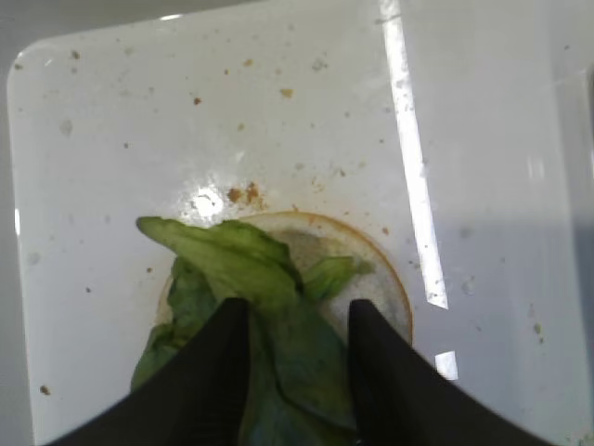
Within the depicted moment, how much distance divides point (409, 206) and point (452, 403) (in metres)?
0.102

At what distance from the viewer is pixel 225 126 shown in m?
0.174

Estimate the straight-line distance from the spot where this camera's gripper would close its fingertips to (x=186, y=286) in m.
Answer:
0.044

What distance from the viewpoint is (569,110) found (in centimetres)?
16.1

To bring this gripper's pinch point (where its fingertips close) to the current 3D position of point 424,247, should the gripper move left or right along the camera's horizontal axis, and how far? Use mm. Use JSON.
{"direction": "right", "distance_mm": 46}

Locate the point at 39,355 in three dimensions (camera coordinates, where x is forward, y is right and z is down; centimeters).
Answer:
(17.8, -10.1, 5.7)

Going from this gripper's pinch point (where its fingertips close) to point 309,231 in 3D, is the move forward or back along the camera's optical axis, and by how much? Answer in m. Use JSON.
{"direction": "forward", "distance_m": 0.035}

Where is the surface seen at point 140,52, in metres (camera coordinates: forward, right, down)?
(0.179, -0.062, -0.061)

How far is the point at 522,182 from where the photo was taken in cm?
16.2

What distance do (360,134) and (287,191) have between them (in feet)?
0.114

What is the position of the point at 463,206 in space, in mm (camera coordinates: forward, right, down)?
(164, 59, -1)

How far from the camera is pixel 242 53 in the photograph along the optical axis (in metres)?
0.174

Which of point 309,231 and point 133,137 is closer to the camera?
point 309,231

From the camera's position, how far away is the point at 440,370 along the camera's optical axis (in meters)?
0.163

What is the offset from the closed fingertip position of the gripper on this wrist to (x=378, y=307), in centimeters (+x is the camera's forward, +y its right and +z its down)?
(3.2, 2.6, 0.0)

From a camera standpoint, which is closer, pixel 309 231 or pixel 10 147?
pixel 309 231

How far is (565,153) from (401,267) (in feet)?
0.229

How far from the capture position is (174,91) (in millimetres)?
177

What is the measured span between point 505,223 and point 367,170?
52mm

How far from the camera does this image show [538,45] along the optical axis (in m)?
0.163

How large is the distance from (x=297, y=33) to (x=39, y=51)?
10.4cm

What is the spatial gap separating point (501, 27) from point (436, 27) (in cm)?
2.3

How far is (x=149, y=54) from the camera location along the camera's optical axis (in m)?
0.178

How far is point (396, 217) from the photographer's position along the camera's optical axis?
16.6 centimetres
